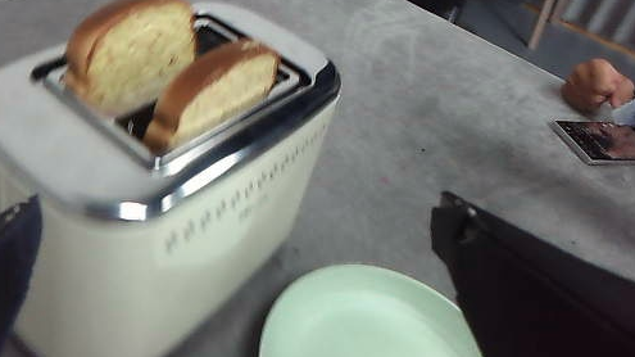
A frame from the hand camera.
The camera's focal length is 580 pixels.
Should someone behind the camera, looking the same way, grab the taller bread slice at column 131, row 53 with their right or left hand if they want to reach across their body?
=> right
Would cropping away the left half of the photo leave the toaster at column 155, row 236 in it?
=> no
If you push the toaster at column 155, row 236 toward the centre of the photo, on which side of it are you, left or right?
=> left
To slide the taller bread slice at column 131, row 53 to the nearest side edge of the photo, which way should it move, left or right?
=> left
